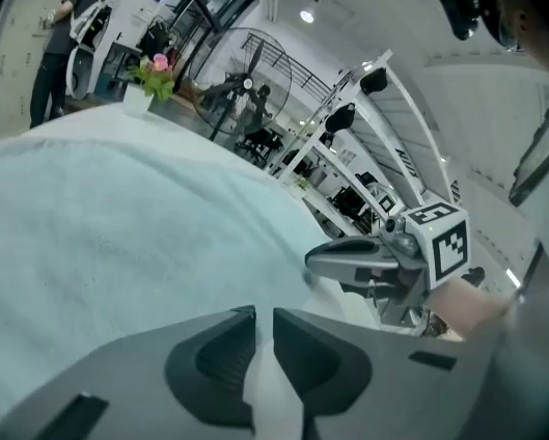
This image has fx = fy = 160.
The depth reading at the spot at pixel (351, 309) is 266 mm.
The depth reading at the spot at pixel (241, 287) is 154 mm.
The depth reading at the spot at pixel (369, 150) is 1635 mm.
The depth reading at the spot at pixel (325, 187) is 5609 mm.
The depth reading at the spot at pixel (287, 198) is 519 mm.
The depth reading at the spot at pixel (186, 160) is 275 mm.
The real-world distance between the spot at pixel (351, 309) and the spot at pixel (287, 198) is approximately 368 mm.
